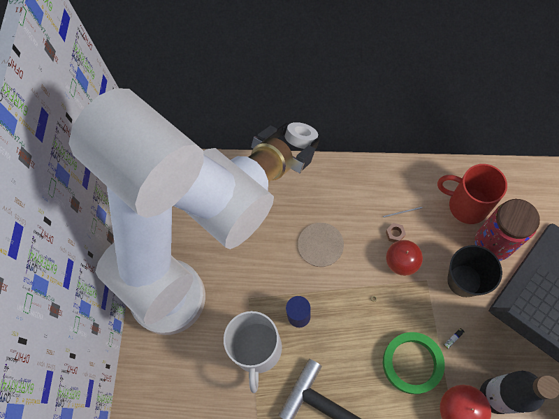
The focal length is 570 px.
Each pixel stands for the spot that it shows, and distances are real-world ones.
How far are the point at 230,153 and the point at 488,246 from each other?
1.755ft

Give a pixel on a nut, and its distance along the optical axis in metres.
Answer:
[397,228], 1.093 metres

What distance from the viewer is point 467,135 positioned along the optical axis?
6.941 ft

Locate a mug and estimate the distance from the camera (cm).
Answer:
(480,188), 110.6 cm

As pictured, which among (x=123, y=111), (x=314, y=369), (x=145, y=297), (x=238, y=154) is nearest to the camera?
(x=123, y=111)

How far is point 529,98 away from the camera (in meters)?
2.157

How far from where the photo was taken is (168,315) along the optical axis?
1.031m

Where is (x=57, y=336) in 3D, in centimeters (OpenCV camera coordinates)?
(-31.0, 17.7, 79.4)

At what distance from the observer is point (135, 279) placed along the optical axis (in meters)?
0.846

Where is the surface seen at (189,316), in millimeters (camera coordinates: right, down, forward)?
(-162, 194, 1029)

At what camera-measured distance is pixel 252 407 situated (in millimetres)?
1001

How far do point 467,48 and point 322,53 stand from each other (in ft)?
1.873

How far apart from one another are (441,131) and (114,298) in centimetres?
150.0

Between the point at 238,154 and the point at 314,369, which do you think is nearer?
the point at 314,369

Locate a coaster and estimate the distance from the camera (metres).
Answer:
(321, 244), 1.096 metres

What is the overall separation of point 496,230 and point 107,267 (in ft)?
2.106

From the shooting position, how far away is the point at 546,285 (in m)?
1.036

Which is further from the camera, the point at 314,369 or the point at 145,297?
the point at 314,369

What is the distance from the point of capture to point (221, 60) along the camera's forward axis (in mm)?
2294

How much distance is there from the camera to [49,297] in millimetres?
768
